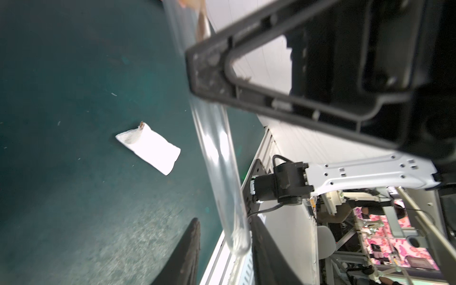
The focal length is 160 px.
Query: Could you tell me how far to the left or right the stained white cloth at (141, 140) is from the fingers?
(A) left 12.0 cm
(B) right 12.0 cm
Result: (A)
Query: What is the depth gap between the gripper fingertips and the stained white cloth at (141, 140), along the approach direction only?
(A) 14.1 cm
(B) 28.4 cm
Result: (A)
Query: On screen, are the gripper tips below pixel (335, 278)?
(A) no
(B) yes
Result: (A)
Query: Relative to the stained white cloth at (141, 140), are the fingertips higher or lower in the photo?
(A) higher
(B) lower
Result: (B)
